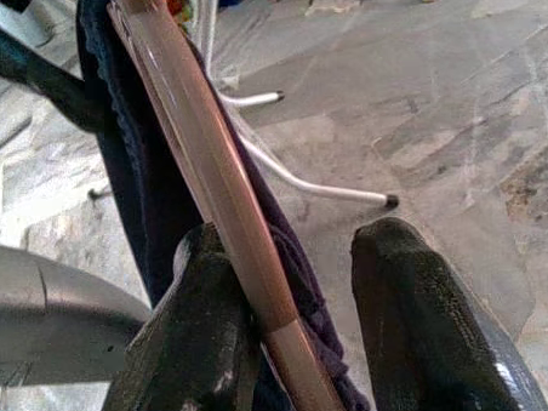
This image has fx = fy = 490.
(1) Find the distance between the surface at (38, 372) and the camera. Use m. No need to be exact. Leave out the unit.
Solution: 0.35
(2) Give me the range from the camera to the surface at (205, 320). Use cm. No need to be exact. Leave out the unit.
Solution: 7
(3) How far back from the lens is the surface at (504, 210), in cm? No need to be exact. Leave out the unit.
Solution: 103
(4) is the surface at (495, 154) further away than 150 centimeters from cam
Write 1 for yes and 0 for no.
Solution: 0
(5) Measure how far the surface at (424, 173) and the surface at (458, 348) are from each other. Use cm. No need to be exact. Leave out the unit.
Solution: 115
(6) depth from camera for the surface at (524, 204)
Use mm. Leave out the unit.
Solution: 1027
